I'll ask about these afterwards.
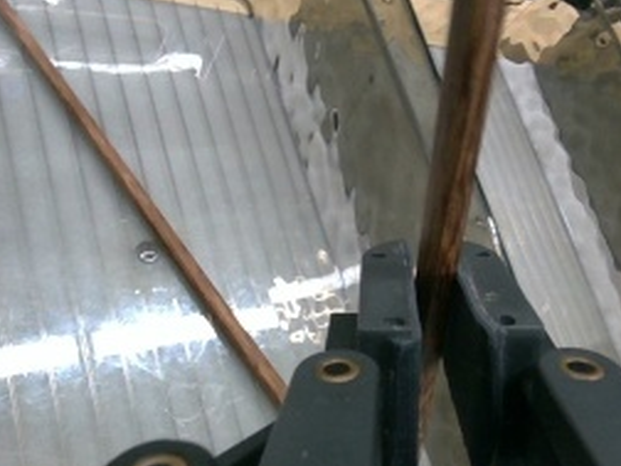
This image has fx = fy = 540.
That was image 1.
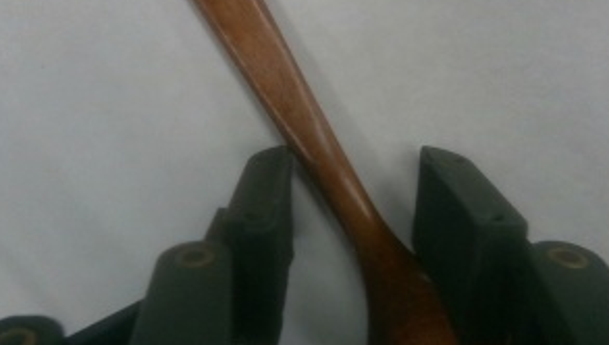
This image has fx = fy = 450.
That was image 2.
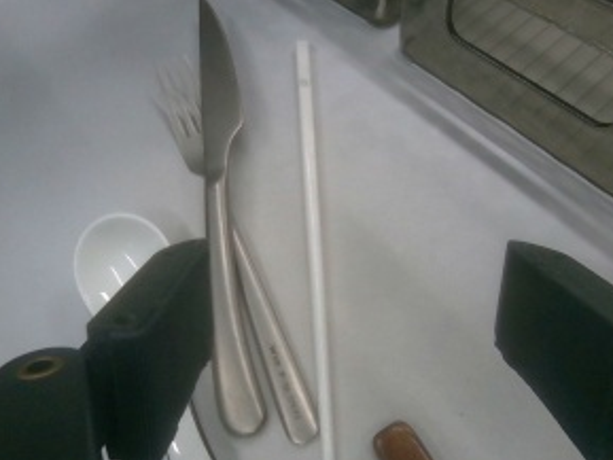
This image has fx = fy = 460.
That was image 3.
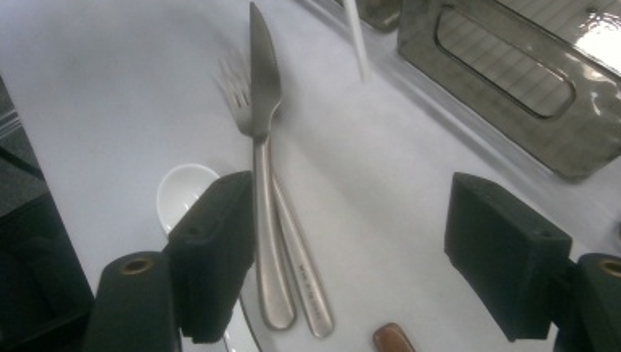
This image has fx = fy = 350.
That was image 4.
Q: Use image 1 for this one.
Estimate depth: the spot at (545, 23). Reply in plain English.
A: From the look of it, the spot at (545, 23) is 323 mm from the camera.
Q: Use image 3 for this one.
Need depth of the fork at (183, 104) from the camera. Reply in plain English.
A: The distance from the camera to the fork at (183, 104) is 255 mm.
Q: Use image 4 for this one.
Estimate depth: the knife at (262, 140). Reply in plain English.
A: Measured from the camera, the knife at (262, 140) is 223 mm away.
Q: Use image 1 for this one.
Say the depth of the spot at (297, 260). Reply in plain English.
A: The spot at (297, 260) has a depth from the camera of 223 mm.
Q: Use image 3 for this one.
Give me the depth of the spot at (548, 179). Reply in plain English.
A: The spot at (548, 179) sits 204 mm from the camera.
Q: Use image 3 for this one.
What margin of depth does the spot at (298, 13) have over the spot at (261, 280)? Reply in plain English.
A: Along the optical axis, the spot at (298, 13) is offset behind the spot at (261, 280) by 72 mm.
